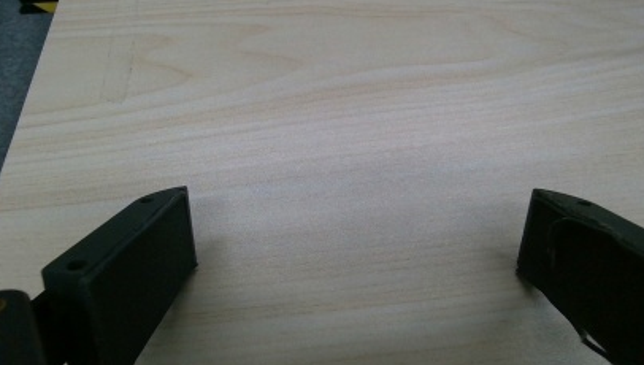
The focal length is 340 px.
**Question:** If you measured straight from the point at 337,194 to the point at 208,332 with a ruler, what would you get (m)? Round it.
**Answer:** Approx. 0.05 m.

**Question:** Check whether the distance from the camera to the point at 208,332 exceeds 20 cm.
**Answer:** No.

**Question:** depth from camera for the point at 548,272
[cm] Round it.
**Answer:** Approx. 8 cm.

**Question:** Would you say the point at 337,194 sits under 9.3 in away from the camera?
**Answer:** Yes.

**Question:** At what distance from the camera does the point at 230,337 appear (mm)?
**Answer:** Approx. 88 mm.

